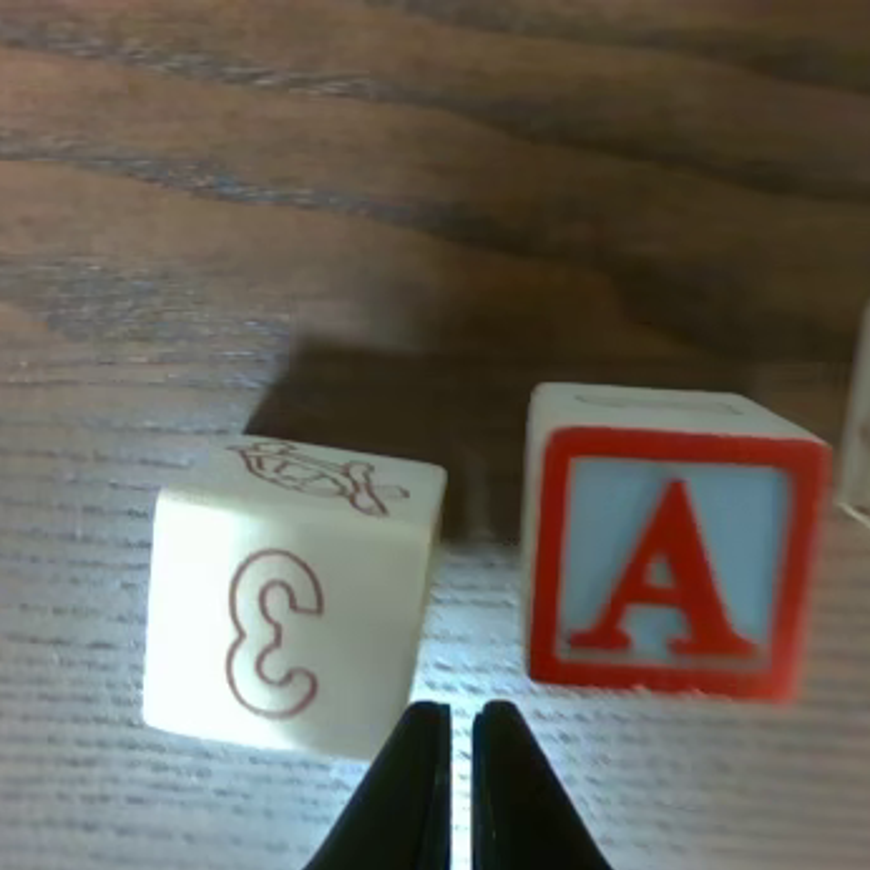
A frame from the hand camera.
- What's the range from the camera to the faint reddish drawing @ <280, 463>? Reply in plain English.
- The depth at the faint reddish drawing @ <280, 463> is 4.0 inches.
- For my lab report, what is the width of the block @ <295, 524>? Reply in plain English.
- To fit around the block @ <295, 524>, the fingers should spread 1.2 inches.
- I need the actual distance from the block @ <295, 524> to the faint reddish drawing @ <280, 463>, not the on-screen one. Reply in plain English.
- The distance separating the block @ <295, 524> and the faint reddish drawing @ <280, 463> is roughly 0.7 inches.
